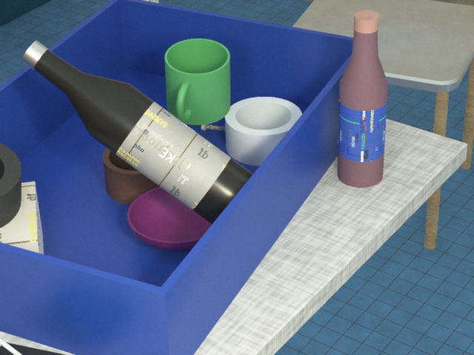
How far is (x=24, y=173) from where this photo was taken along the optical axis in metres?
1.528

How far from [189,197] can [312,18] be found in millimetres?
1569

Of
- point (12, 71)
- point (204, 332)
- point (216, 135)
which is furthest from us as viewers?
point (12, 71)

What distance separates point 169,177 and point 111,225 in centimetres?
15.6

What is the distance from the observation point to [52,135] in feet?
5.276

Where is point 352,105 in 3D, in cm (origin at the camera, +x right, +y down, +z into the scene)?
(14.4, -9.0, 142.1)

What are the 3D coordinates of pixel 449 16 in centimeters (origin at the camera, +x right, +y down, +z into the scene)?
(51.9, -39.3, 279.1)

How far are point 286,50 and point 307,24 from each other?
3.838ft

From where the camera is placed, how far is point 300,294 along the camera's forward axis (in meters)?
1.304

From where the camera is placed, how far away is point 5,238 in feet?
4.161

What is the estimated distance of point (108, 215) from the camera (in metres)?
1.440

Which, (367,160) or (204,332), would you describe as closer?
(204,332)

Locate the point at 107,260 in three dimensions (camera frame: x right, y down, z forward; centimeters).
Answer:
(-15.4, 9.9, 136.2)

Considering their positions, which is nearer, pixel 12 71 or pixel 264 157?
pixel 264 157

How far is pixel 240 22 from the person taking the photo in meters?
1.636

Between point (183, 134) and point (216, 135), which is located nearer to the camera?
point (183, 134)

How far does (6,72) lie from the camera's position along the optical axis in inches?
141.57

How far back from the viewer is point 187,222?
1417 millimetres

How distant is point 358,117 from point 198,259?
1.154 feet

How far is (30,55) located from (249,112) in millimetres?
374

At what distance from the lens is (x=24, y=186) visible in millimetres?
1356

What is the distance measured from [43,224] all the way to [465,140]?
1.802 metres

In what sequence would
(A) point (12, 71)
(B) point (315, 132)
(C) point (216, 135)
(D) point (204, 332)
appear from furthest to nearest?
(A) point (12, 71) > (C) point (216, 135) > (B) point (315, 132) > (D) point (204, 332)
